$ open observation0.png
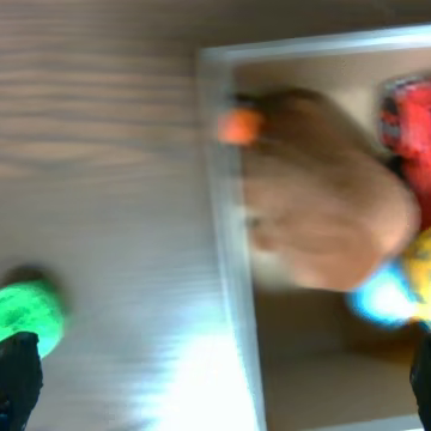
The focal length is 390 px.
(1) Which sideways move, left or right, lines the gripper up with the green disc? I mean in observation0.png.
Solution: left
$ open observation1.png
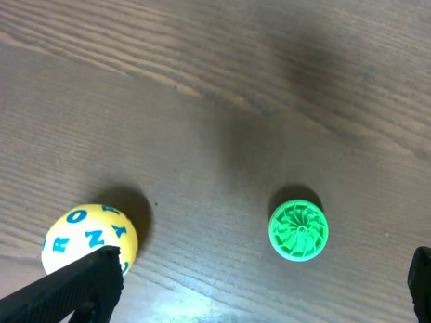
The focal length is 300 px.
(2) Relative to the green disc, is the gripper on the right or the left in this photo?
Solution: left
